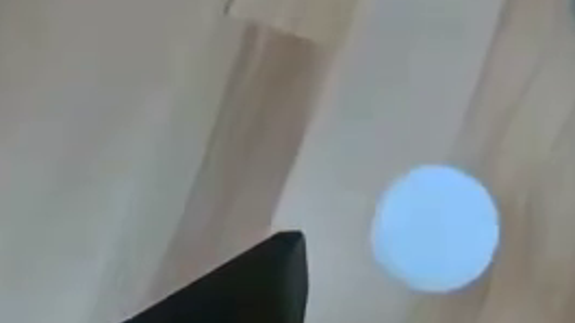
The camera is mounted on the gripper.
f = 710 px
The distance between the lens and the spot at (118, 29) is 238 mm.
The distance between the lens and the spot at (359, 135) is 214 mm.
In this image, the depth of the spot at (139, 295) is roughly 222 mm.
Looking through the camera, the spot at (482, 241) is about 139 mm away.
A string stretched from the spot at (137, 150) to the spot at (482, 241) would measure 126 mm.
